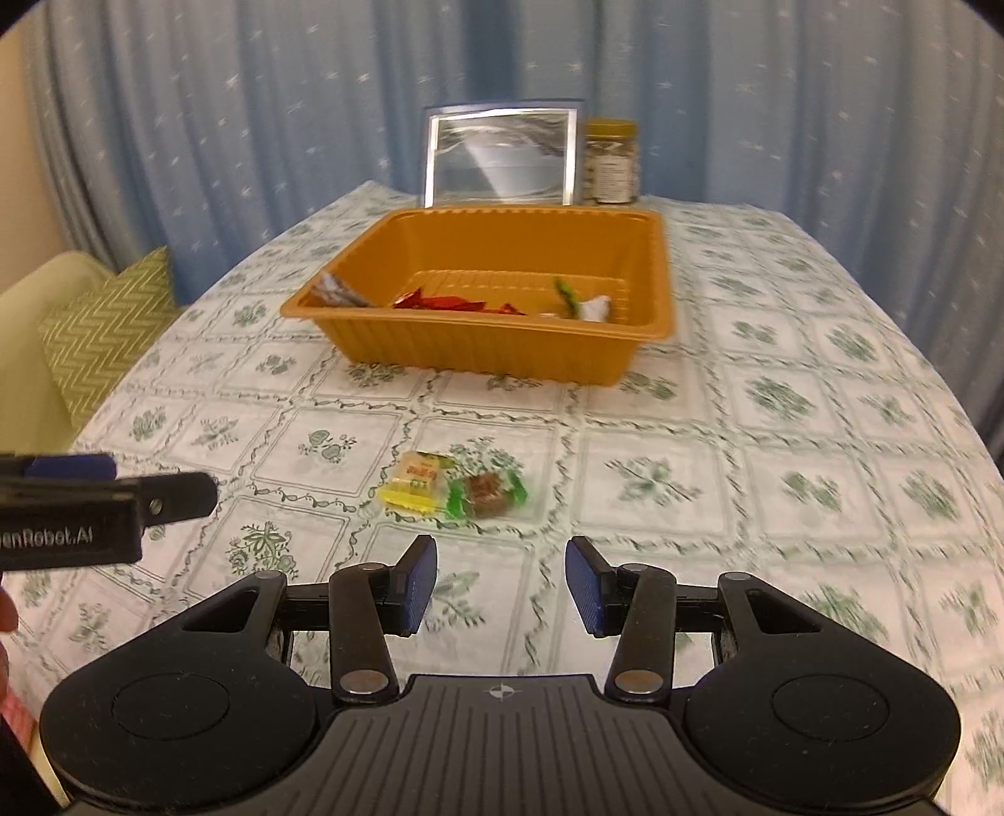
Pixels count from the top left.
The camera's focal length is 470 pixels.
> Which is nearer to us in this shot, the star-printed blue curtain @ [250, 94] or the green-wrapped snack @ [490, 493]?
Pretty sure it's the green-wrapped snack.
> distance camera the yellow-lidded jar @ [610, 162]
52.9cm from the camera.
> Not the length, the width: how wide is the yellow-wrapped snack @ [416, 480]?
Close to 3.3cm.
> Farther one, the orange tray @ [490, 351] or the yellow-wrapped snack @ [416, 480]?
The orange tray lies farther out.
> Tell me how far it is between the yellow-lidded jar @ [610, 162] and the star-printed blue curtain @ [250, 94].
roughly 73.3cm
